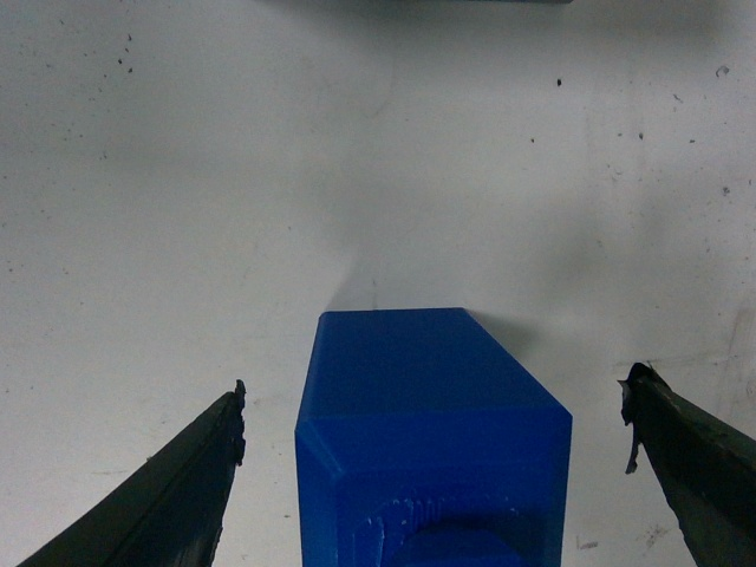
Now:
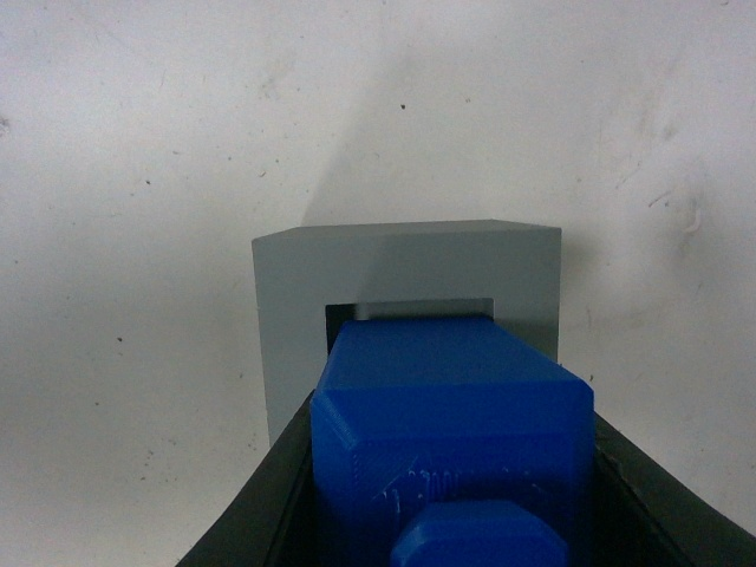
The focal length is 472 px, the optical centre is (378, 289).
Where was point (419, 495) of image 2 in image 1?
on the gripper
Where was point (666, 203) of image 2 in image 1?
out of view
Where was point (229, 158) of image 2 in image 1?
out of view
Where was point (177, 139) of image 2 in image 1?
out of view
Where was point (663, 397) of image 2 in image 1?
out of view
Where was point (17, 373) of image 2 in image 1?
out of view
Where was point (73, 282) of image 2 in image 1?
out of view
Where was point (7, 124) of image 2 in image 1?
out of view
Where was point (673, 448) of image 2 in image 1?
out of view
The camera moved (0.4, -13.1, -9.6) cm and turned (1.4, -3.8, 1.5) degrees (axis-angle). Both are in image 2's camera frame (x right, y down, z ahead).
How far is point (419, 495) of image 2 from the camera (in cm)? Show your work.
Same point in image 1: it moves with the camera, so can't triangulate
Depth: about 7.0 cm
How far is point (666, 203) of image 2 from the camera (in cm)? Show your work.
Same point in image 1: out of view, so can't triangulate
Depth: about 21.0 cm
